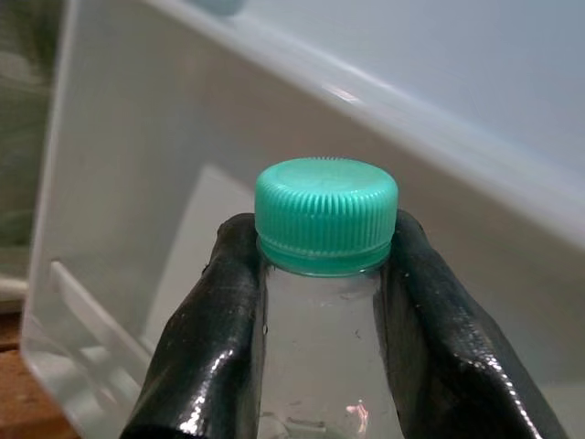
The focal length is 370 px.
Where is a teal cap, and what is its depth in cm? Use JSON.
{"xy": [325, 210], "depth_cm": 6.6}
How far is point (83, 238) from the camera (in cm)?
29.1
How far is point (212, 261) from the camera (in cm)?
7.4
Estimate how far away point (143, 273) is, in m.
0.34
